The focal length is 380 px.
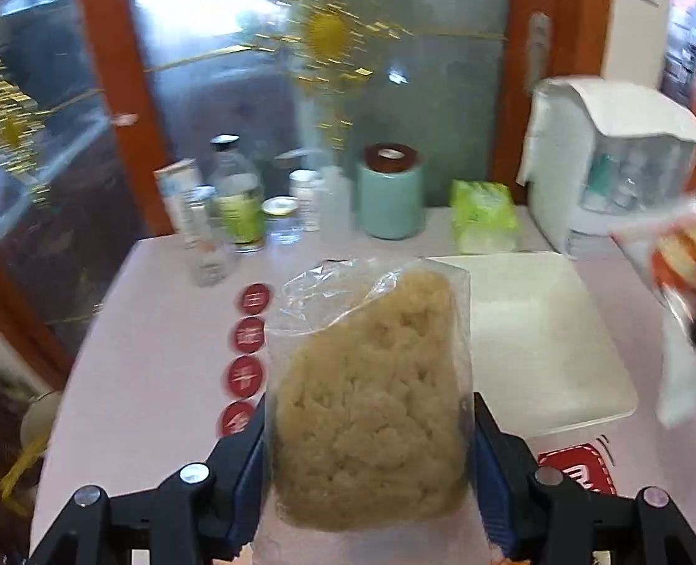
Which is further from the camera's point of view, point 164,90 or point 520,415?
point 164,90

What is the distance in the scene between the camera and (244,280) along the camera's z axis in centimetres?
58.7

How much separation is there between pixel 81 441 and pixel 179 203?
1.356 ft

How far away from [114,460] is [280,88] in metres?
0.591

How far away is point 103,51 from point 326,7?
1.192 ft

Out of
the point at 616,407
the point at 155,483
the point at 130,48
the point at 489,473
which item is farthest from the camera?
the point at 130,48

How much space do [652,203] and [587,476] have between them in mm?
450

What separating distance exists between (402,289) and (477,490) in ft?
0.209

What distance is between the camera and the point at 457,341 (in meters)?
0.110

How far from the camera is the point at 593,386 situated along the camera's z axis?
0.366 metres

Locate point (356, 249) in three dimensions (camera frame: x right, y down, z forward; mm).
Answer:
(14, -53, 619)

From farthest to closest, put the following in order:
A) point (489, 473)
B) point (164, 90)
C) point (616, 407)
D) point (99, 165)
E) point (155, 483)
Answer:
point (99, 165), point (164, 90), point (155, 483), point (616, 407), point (489, 473)

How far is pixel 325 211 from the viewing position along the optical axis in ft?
1.944

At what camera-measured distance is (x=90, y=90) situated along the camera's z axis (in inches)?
20.89

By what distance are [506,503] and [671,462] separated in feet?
1.538

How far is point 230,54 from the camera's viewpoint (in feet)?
1.654

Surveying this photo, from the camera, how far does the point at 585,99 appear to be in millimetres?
387

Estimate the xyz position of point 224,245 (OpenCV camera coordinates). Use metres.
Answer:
(-0.205, -0.062, 0.612)

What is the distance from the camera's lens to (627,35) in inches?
17.05

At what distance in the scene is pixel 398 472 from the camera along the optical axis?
8.5cm

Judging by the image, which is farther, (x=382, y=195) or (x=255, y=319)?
(x=382, y=195)

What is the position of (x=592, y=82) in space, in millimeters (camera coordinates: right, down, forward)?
(331, -284, 395)

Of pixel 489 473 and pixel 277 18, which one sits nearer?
pixel 489 473
